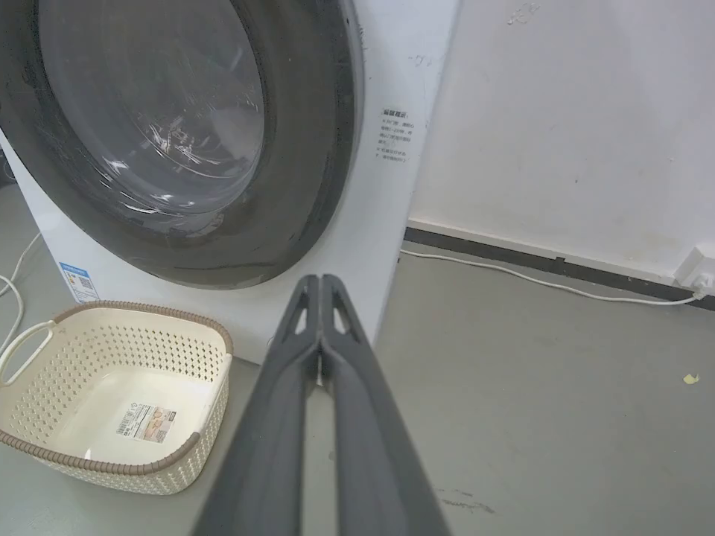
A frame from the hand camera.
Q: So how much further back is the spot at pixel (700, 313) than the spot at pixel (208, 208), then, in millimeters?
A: 502
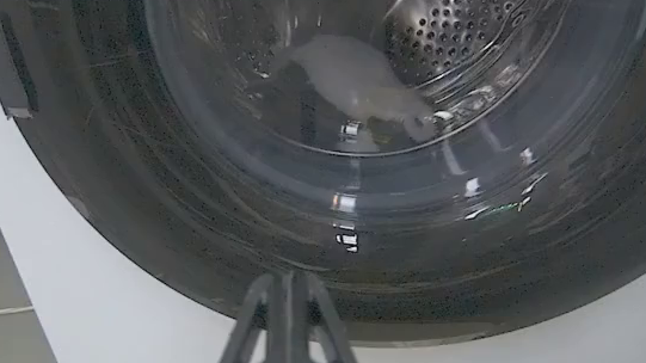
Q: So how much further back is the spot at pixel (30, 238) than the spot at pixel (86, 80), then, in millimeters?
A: 89
